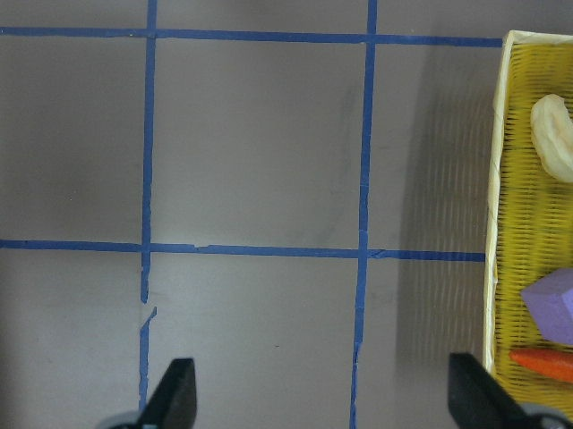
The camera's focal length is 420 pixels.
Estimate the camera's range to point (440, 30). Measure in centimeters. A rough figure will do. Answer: 45 cm
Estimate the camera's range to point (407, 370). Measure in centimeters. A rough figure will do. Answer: 47 cm
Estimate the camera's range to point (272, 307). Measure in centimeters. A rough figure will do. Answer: 47 cm
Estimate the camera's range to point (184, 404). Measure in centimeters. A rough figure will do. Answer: 13 cm
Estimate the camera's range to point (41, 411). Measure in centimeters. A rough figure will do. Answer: 48 cm
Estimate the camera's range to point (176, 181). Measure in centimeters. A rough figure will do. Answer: 46 cm
